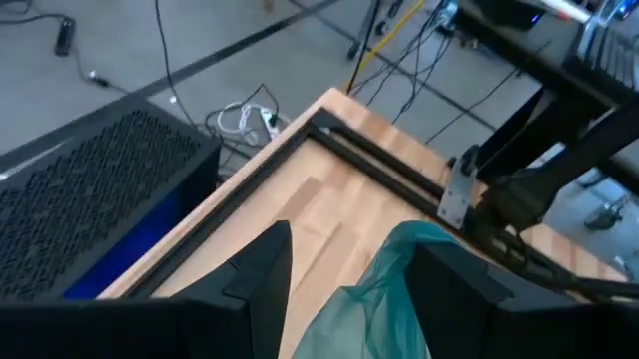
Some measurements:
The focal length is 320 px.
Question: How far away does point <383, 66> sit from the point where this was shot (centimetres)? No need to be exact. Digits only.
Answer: 241

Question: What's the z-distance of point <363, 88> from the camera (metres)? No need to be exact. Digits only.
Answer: 2.15

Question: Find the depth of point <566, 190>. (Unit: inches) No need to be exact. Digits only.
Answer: 91

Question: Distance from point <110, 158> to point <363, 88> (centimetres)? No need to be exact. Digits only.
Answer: 173

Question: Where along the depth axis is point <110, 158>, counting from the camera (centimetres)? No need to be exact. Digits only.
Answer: 70

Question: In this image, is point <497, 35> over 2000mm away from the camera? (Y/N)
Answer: N

